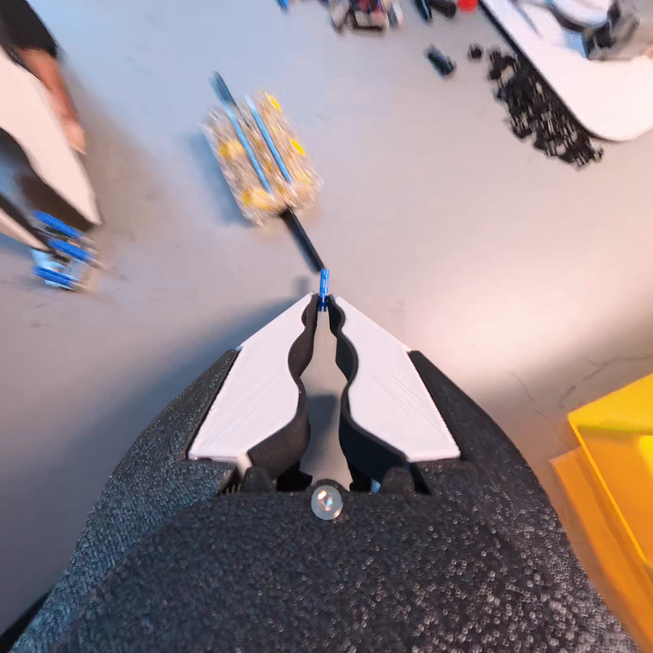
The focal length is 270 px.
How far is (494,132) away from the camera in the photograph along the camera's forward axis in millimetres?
190

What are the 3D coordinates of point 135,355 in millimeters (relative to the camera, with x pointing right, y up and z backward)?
(-109, -17, -156)

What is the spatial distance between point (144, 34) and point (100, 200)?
127 mm

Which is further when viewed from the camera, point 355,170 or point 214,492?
point 355,170

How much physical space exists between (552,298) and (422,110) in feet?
0.50

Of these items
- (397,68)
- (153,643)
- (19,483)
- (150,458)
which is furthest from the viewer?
(397,68)

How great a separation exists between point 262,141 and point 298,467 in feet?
0.61

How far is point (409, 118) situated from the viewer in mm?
189

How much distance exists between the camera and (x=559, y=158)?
18.8 cm

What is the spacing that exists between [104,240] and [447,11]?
286 mm

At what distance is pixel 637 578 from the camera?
14.1 cm

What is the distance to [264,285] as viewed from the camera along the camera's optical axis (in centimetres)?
16.7

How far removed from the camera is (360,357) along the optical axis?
0.307 ft

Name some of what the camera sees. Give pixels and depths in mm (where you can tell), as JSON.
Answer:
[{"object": "yellow bin", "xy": [618, 459], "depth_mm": 115}, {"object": "white tray", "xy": [583, 70], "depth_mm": 196}, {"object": "single blue pin", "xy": [323, 288]}]

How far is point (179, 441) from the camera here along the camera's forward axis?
6.7 cm

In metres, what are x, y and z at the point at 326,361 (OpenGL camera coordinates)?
(0.000, -0.020, -0.160)

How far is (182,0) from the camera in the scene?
0.20 metres

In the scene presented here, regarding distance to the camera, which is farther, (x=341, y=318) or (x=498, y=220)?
(x=498, y=220)
